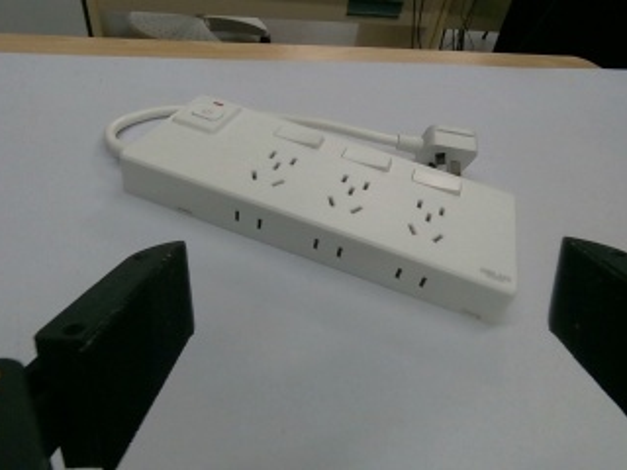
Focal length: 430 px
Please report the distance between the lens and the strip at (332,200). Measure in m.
Roughly 0.226 metres.
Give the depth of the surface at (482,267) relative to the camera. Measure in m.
Roughly 0.207 metres.
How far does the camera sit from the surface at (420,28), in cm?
Roughly 161.3 centimetres.
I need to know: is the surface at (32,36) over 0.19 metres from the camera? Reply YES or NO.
YES.
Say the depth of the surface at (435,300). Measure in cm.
Roughly 21.4 centimetres.
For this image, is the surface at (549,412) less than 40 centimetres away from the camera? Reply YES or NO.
YES.
